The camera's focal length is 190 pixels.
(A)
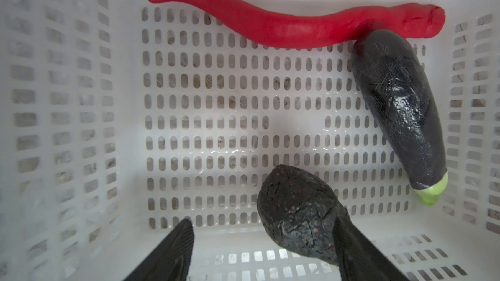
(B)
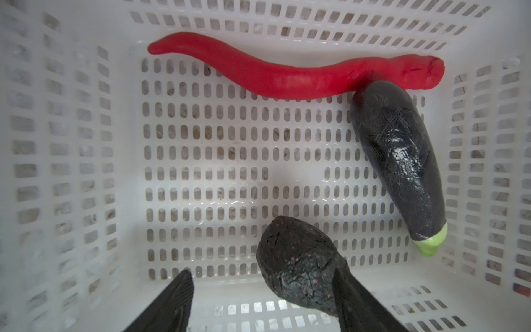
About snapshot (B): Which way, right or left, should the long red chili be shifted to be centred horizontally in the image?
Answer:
left
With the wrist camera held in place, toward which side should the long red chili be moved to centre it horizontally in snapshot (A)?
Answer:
left
